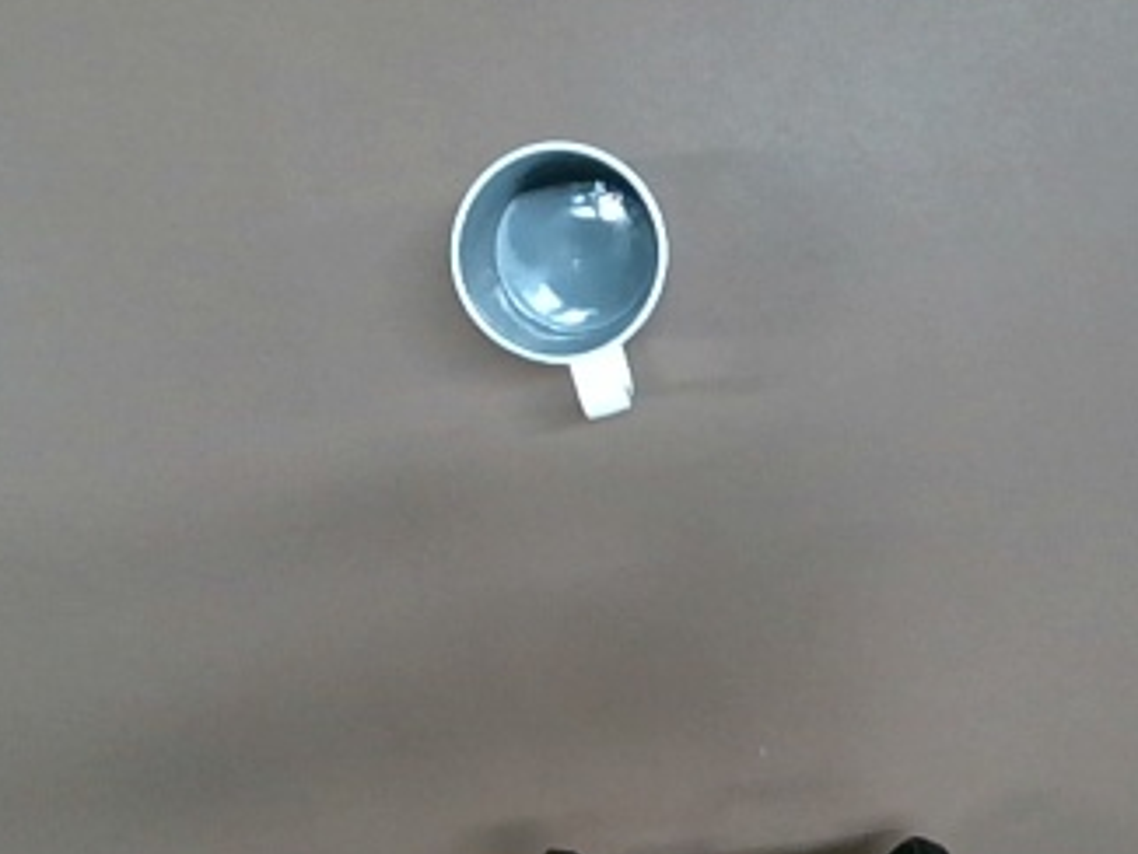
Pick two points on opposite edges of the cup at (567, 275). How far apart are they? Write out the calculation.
Real span ≈ 9.2 cm
Edge pixels: (452, 245), (655, 299)
Span in pixels = √((655 - 452)² + (299 - 245)²) = 210 px
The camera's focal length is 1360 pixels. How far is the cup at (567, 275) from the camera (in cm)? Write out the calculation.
Depth = focal length · real span / span in pixels = 1360 · 9.2 / 210 = 59.6 cm
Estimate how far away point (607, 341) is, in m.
0.57
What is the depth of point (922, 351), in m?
0.61
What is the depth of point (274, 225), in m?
0.61
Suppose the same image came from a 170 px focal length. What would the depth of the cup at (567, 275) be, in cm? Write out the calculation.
Depth = focal length · real span / span in pixels = 170 · 9.2 / 210 = 7.4 cm
